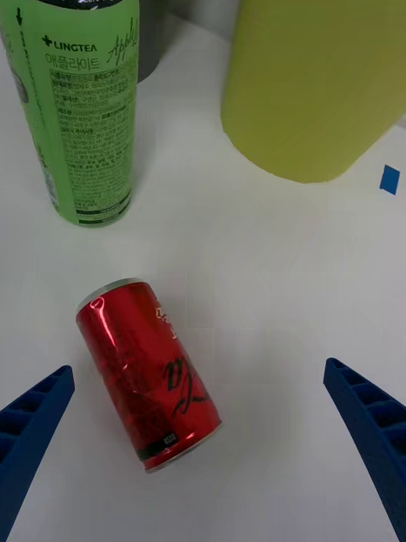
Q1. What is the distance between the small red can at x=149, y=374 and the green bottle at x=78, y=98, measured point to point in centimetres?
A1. The straight-line distance between the small red can at x=149, y=374 and the green bottle at x=78, y=98 is 14.7 cm.

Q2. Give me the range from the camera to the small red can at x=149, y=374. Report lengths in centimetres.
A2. Judging by eye, the small red can at x=149, y=374 is 18.8 cm from the camera.

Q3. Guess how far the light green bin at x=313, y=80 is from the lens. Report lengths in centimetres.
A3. The camera sees the light green bin at x=313, y=80 at a depth of 24.5 cm.

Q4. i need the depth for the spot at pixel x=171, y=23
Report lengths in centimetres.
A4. The scene depth at the spot at pixel x=171, y=23 is 41.3 cm.

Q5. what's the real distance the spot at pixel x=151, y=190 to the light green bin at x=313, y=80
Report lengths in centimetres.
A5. The vector from the spot at pixel x=151, y=190 to the light green bin at x=313, y=80 has a length of 15.2 cm.

